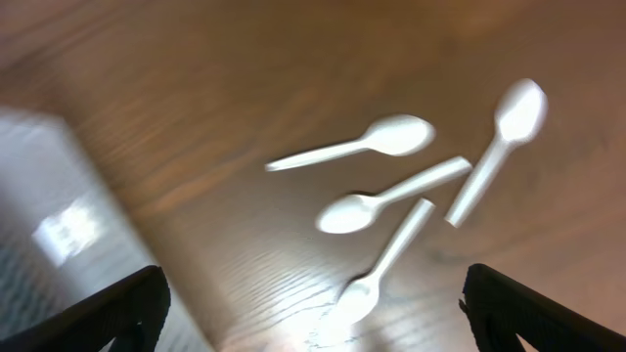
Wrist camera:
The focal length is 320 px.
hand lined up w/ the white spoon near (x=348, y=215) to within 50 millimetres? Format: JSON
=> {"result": false}
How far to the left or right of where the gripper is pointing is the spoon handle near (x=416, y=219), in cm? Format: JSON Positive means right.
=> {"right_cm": 11.4}
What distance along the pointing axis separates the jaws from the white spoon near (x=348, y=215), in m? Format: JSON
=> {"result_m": 0.222}
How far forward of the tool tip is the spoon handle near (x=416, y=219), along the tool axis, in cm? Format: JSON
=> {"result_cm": 22.2}
